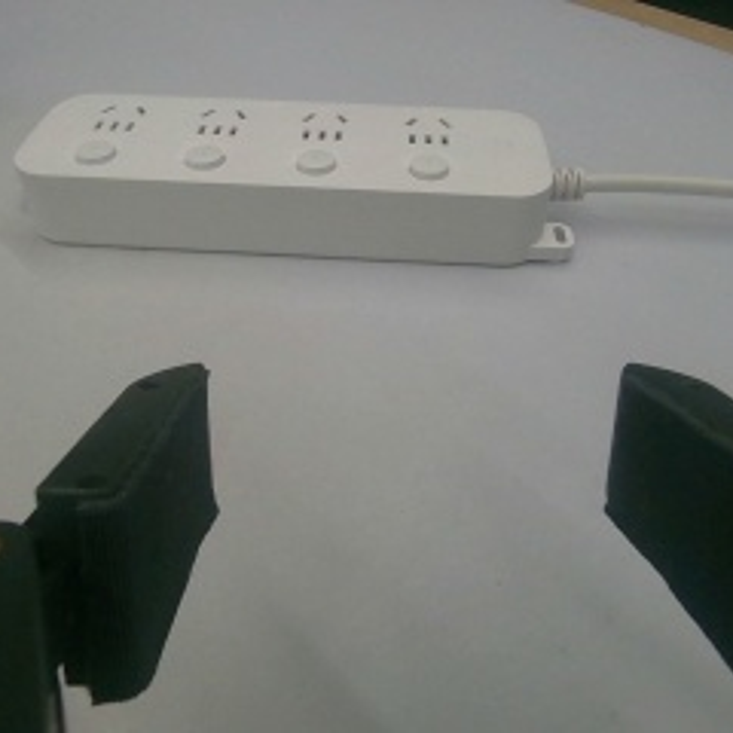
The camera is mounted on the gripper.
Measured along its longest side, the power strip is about 19.5 centimeters.
